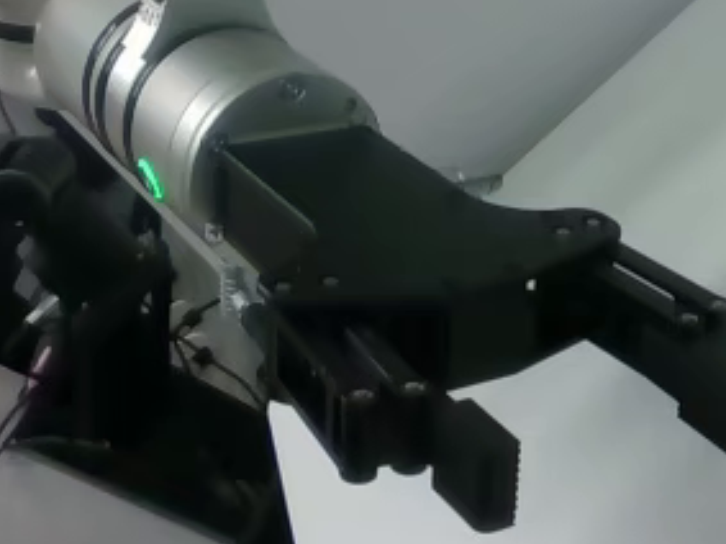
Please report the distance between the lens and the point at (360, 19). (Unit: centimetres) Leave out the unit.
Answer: 81.8
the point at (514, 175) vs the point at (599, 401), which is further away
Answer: point at (514, 175)
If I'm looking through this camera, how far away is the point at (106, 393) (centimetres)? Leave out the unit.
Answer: 176.9
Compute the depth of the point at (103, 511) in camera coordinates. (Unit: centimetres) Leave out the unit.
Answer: 176.2
